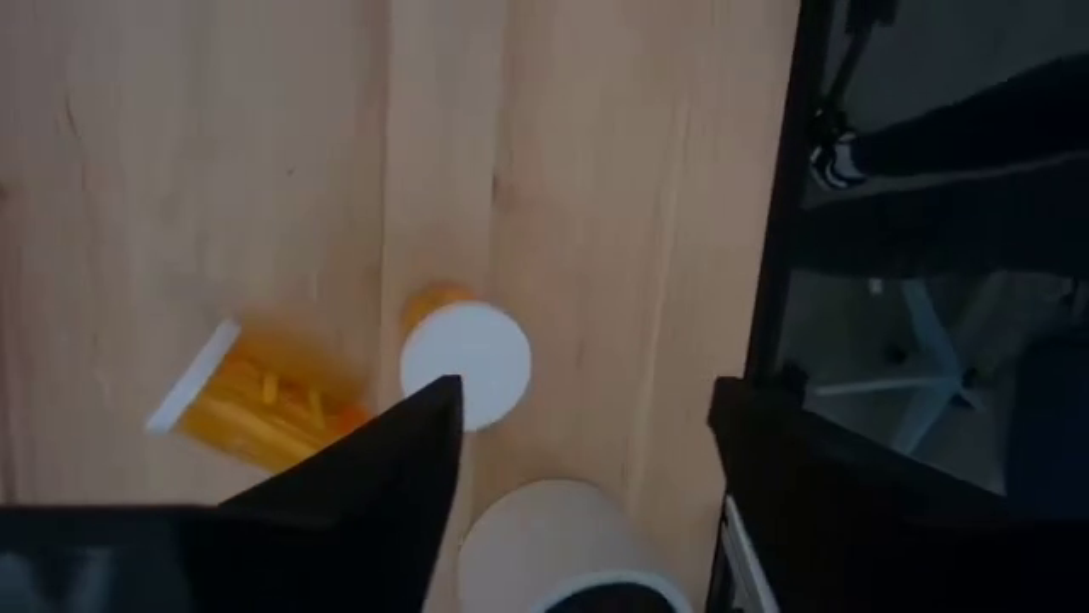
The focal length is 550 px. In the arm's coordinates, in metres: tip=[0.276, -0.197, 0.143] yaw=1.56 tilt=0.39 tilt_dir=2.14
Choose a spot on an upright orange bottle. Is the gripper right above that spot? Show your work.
Upright orange bottle: pixel (463, 358)
Spot straight below the gripper: (499, 335)
Offset right in the picture ≈ -0.012 m
Offset up in the picture ≈ -0.007 m
Picture right, in the arm's axes = (cos(yaw), sin(yaw)) = (cos(1.56), sin(1.56)) = (0.011, 1.000)
Picture up, in the arm's axes = (-sin(yaw), cos(yaw)) = (-1.000, 0.011)
Move = offset right × picture right + offset up × picture up = -0.012 × (0.011, 1.000) + (-0.007) × (-1.000, 0.011) = (0.007, -0.012) m
Goal = tip + move = (0.276, -0.197) + (0.007, -0.012) = (0.283, -0.209) m
Length of the move = √(0.007² + (-0.012)²) = 0.014 m
Lined up (within 0.02 m)? 0.014 < 0.02, so yes
